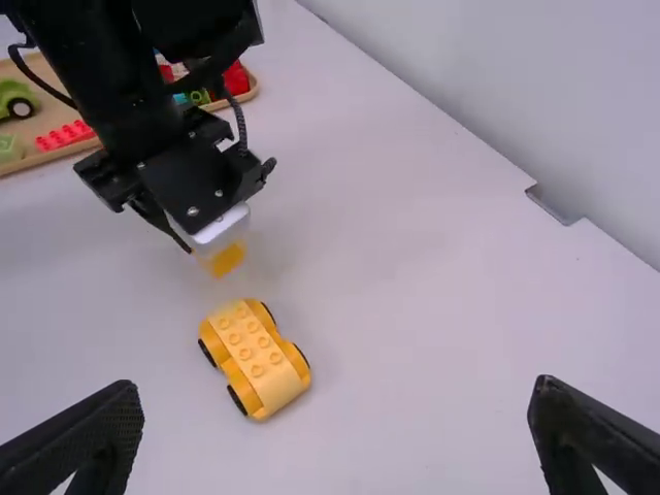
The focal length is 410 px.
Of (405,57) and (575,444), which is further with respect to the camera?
(405,57)

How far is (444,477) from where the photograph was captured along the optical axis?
28.9 cm

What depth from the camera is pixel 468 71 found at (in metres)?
0.54

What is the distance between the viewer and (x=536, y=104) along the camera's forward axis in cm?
47.5

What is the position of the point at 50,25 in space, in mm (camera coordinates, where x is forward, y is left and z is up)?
(206, 145, 117)

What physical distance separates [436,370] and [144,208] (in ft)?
0.86

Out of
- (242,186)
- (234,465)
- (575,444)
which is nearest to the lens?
(575,444)

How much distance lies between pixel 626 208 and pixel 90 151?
2.052ft

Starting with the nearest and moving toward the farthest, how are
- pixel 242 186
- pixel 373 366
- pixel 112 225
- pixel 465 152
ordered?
pixel 242 186, pixel 373 366, pixel 112 225, pixel 465 152

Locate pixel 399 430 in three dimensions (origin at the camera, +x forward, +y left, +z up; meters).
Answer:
(0.308, -0.052, -0.136)

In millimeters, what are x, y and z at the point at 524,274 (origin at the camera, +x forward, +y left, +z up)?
(402, -193, -22)

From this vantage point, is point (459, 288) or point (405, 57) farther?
point (405, 57)

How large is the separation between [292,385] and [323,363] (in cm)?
4.6

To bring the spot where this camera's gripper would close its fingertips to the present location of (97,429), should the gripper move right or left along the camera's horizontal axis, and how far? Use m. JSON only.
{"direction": "left", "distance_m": 0.046}

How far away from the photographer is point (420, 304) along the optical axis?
14.84 inches

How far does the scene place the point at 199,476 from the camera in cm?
28.5

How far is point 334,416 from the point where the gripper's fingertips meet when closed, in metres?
0.24

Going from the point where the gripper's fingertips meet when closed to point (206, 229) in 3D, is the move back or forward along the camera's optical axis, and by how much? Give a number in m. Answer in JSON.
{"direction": "forward", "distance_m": 0.152}

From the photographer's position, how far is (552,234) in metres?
0.44

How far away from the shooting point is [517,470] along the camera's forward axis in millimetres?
293

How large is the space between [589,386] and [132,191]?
1.260 feet

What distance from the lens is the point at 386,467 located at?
292 mm

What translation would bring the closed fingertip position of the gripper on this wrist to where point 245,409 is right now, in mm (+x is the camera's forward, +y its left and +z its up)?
(197, 63, -79)

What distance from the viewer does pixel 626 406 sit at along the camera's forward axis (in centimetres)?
32.4

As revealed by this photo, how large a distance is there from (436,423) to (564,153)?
0.35 m

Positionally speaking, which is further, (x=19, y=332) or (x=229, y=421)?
(x=19, y=332)

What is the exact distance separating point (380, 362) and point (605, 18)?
39.0cm
